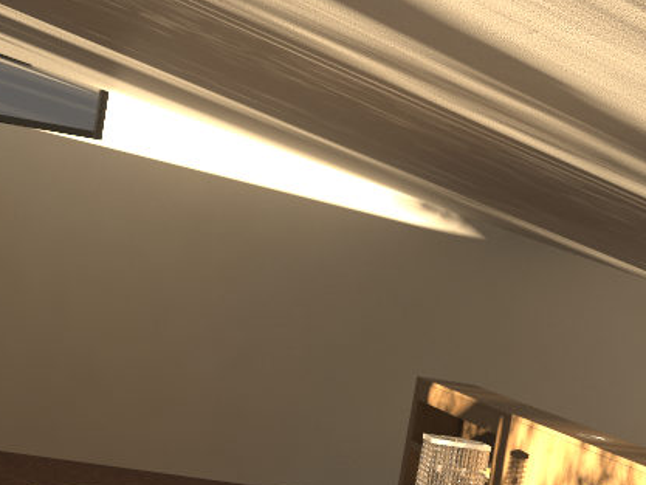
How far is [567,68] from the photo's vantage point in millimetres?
4135

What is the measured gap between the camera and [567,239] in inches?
329

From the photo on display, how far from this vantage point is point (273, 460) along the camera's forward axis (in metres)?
8.63

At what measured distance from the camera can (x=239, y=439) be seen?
8.58 meters

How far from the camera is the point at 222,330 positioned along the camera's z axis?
8.54 m

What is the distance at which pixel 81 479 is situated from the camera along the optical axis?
7.77m

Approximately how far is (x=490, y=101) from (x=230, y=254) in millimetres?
3796

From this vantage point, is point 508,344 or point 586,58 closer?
point 586,58

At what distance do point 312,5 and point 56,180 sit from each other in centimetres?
425

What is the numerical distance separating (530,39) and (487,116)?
4.47ft

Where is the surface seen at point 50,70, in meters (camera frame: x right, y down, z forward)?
(-1.66, -1.04, 8.32)

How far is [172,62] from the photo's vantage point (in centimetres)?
646

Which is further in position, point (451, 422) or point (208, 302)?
point (208, 302)

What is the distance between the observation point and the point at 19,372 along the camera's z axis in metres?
8.26

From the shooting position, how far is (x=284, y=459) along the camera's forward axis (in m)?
8.65

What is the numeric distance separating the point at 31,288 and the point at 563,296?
3429 mm

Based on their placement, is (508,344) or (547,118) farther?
(508,344)

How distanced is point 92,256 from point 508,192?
2.67 metres

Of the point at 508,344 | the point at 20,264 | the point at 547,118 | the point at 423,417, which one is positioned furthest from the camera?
the point at 508,344

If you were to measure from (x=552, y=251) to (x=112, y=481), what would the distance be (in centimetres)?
323

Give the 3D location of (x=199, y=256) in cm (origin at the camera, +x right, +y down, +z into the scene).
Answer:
(-77, 9, 850)

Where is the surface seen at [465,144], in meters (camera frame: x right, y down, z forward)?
(0.62, -0.42, 6.10)

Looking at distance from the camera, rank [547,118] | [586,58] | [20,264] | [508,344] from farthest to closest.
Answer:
1. [508,344]
2. [20,264]
3. [547,118]
4. [586,58]
